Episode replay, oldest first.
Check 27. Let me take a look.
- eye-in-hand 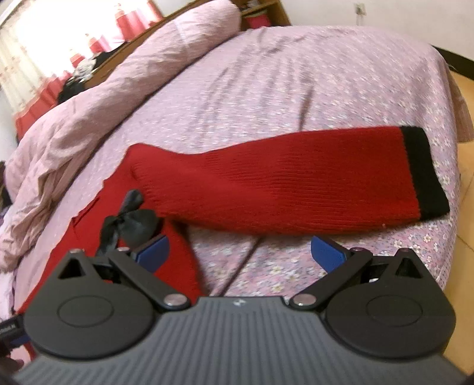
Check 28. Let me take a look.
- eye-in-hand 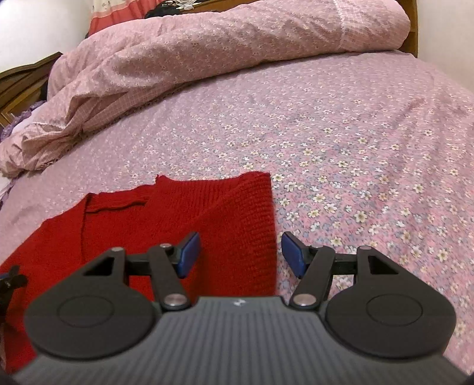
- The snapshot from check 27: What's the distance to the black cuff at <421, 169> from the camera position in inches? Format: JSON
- {"result_in": 5.8}
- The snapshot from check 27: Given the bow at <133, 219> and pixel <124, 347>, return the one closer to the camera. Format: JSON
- {"result": "pixel <124, 347>"}
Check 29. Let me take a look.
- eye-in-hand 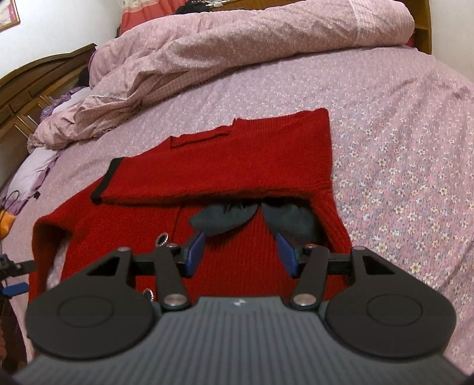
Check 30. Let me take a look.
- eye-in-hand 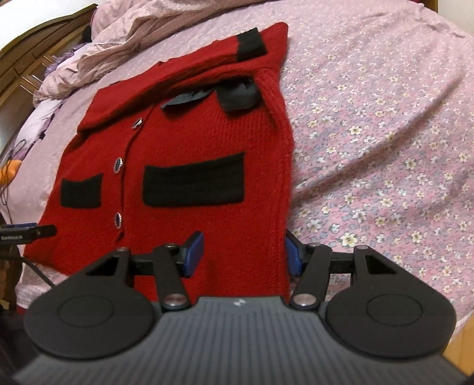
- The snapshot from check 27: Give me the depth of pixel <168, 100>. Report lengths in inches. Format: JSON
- {"result_in": 21.5}
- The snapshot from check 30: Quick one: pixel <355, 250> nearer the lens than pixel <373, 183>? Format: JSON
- {"result": true}
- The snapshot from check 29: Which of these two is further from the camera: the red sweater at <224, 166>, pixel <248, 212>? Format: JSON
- {"result": "red sweater at <224, 166>"}
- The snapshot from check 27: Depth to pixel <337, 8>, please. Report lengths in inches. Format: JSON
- {"result_in": 40.8}
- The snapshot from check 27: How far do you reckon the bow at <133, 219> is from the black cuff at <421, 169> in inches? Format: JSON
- {"result_in": 13.5}
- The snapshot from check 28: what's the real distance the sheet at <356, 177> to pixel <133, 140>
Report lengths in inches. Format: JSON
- {"result_in": 15.4}
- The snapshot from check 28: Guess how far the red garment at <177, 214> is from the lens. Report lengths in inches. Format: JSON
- {"result_in": 8.3}
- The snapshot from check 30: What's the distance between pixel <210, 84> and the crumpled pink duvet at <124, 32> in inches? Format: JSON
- {"result_in": 26.5}
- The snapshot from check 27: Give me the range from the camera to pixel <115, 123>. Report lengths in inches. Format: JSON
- {"result_in": 26.0}
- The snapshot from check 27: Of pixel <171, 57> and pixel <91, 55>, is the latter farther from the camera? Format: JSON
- {"result": true}
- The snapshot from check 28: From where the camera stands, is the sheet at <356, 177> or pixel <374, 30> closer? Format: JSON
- {"result": "sheet at <356, 177>"}
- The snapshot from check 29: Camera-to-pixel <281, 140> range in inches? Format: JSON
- {"result_in": 11.3}
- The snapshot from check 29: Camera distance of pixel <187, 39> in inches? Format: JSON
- {"result_in": 21.9}
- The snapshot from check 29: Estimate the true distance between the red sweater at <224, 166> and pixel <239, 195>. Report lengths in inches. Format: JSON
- {"result_in": 2.5}
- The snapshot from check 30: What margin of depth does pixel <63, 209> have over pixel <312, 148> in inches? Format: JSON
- {"result_in": 3.8}
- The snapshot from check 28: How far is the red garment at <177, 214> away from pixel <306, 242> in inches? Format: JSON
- {"result_in": 4.9}
